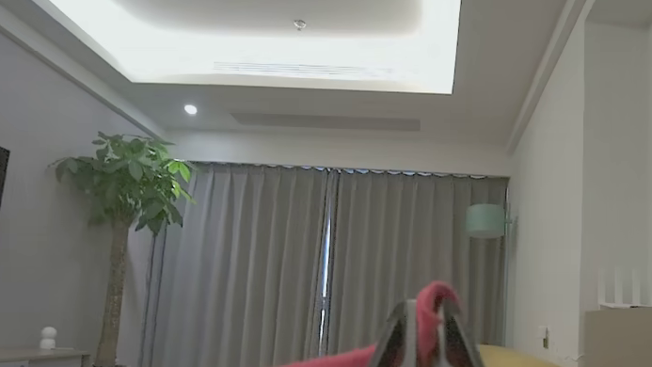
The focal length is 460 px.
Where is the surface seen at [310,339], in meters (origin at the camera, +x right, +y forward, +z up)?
(-0.136, 3.657, -1.236)

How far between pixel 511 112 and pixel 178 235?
283.3 cm

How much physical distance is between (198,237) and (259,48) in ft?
5.277

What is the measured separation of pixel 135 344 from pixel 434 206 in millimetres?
2610

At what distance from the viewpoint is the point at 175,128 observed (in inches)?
174.54

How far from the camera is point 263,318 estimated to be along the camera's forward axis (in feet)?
12.439

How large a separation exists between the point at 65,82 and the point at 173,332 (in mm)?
1912

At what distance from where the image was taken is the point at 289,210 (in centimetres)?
403.4

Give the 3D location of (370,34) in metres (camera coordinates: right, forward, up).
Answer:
(0.289, 3.098, 0.909)

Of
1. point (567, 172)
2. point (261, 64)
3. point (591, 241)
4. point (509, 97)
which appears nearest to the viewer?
point (591, 241)

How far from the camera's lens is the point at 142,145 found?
3.503m

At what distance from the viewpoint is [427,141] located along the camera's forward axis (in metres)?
3.892

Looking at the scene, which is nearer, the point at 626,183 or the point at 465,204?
the point at 626,183

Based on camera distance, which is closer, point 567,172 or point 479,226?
point 567,172

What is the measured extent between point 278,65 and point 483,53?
1453 mm

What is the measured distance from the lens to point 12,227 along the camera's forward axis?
2.961m

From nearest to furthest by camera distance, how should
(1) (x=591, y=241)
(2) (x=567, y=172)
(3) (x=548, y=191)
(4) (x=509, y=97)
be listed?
1. (1) (x=591, y=241)
2. (2) (x=567, y=172)
3. (3) (x=548, y=191)
4. (4) (x=509, y=97)

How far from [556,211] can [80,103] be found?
10.207 feet

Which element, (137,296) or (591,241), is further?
(137,296)

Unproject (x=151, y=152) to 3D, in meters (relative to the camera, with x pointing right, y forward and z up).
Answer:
(-1.160, 3.528, 0.181)

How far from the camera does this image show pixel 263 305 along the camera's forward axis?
382.7 cm

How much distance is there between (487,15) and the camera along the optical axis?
2399mm

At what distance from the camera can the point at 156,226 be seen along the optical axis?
11.385ft
